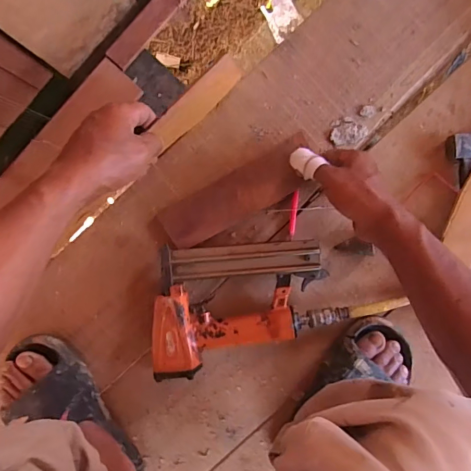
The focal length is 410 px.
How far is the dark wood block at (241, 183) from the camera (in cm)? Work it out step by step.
Opposite edges: (162, 226), (308, 144)
Physical size across the line of sight: about 22.7 cm
Size in pixels = sqrt((308 - 162)^2 + (226 - 144)^2) = 167 px
Distance = focal length * physical size / size in pixels = 410 * 22.7 / 167 = 55.7 cm
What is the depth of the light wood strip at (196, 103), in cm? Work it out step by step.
Opposite edges: (159, 139), (236, 63)
Physical size across the line of sight: about 11.9 cm
Size in pixels = sqrt((236 - 159)^2 + (139 - 63)^2) = 108 px
Distance = focal length * physical size / size in pixels = 410 * 11.9 / 108 = 45.2 cm
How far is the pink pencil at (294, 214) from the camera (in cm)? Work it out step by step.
Opposite edges: (296, 190), (290, 239)
Physical size across the line of sight: about 6.9 cm
Size in pixels = sqrt((296 - 290)^2 + (239 - 190)^2) = 49 px
Distance = focal length * physical size / size in pixels = 410 * 6.9 / 49 = 57.7 cm
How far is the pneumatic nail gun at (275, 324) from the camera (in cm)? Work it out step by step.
Opposite edges: (153, 310), (348, 310)
Physical size across the line of sight: about 26.5 cm
Size in pixels = 348 - 153 = 195 px
Distance = focal length * physical size / size in pixels = 410 * 26.5 / 195 = 55.7 cm
